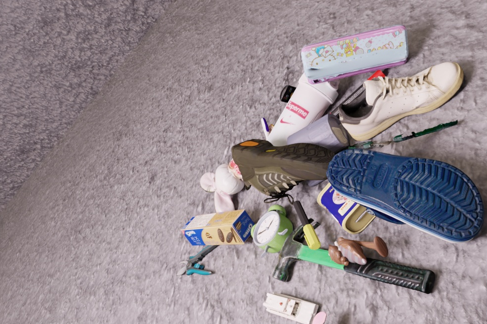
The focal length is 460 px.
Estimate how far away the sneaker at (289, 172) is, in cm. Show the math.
Edge pixels: (231, 149), (333, 157)
True size parallel to the image plane ≈ 20.4 cm
Apparent size = √((333 - 231)² + (157 - 149)²) = 102 px
Distance = focal length · true size / apparent size = 460 · 20.4 / 102 = 92.0 cm
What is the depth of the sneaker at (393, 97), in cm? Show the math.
Edge pixels: (340, 122), (461, 67)
True size parallel to the image plane ≈ 24.7 cm
Apparent size = √((461 - 340)² + (122 - 67)²) = 133 px
Distance = focal length · true size / apparent size = 460 · 24.7 / 133 = 85.4 cm
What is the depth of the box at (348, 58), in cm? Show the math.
Edge pixels: (303, 67), (407, 43)
True size parallel to the image plane ≈ 22.1 cm
Apparent size = √((407 - 303)² + (67 - 43)²) = 107 px
Distance = focal length · true size / apparent size = 460 · 22.1 / 107 = 95.0 cm
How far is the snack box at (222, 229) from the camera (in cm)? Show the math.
Edge pixels: (183, 233), (254, 223)
True size parallel to the image plane ≈ 16.9 cm
Apparent size = √((254 - 183)² + (233 - 223)²) = 72 px
Distance = focal length · true size / apparent size = 460 · 16.9 / 72 = 108.0 cm
